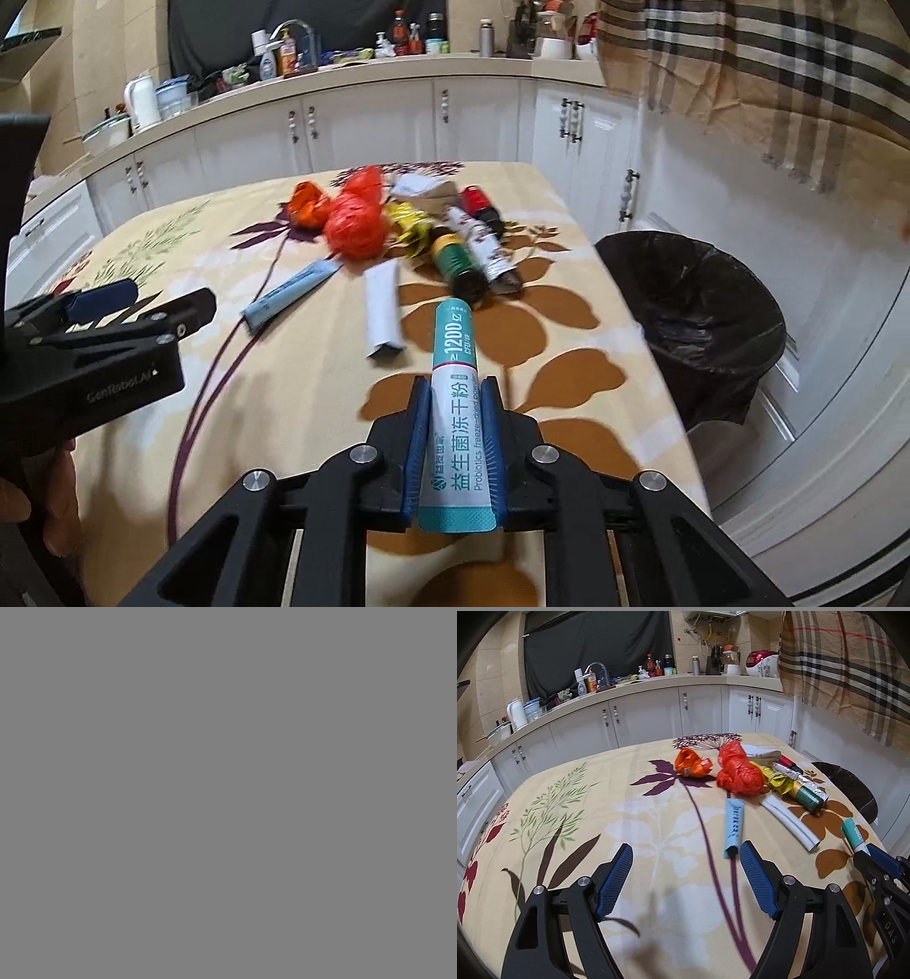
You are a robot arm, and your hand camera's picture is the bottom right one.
If you measured straight from the orange wrapper at pixel <692, 764> to the green can at pixel <807, 799> with a ruler, what would you get? Measure in inches.
=> 6.6 inches
If you measured straight from the white sachet at pixel <790, 823> to the red plastic bag at pixel <740, 775> with a ruler, what would you get? Measure in inches.
=> 3.3 inches
If you measured straight from the blue sachet at pixel <734, 828> to the floral cloth at pixel <599, 815> with a ruler, what would you get? Measure in inches.
=> 6.9 inches
What is the real-world size of the orange wrapper at pixel <692, 764> at its longest? Measure in inches.
=> 2.2 inches
